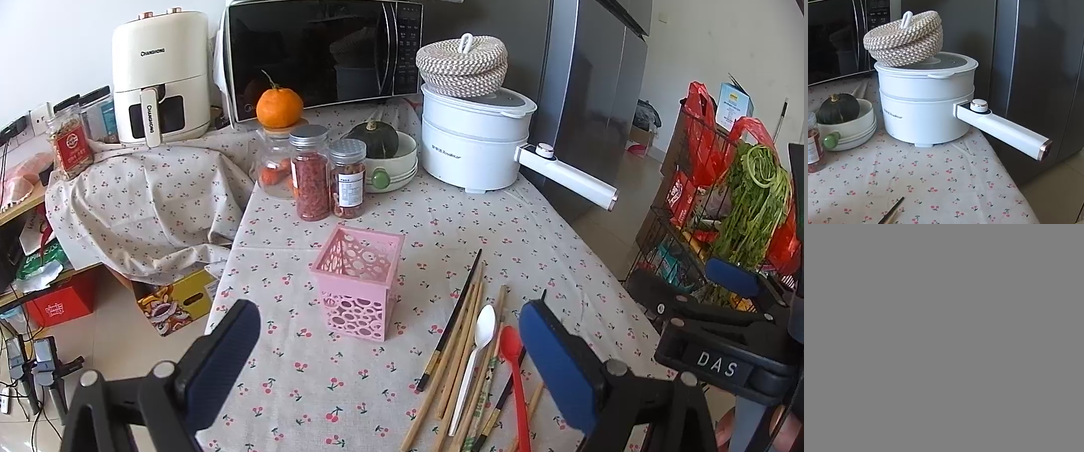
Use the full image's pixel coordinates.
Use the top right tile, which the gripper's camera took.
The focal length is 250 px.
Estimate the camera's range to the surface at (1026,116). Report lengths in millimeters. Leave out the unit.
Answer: 708
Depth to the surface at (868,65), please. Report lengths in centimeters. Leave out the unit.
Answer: 71.1
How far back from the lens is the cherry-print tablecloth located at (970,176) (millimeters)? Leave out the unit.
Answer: 463
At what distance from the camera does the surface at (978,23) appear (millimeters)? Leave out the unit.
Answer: 657
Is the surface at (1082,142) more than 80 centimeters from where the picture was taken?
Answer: yes
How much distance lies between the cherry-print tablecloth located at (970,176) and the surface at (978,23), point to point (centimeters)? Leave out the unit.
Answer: 42.7
